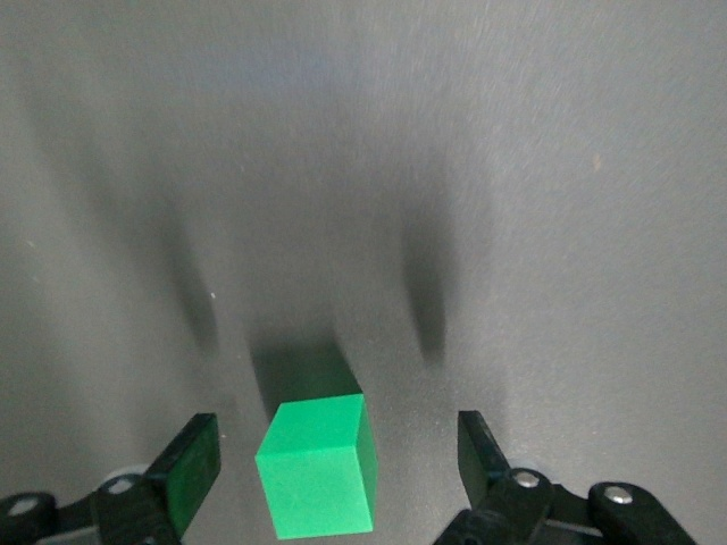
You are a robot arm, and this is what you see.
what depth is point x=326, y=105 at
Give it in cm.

15.3

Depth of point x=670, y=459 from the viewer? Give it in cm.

18.2

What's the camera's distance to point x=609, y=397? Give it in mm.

176

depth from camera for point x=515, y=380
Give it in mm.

176

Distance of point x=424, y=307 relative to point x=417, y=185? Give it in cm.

4.6

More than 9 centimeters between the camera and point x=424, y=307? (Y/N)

Y

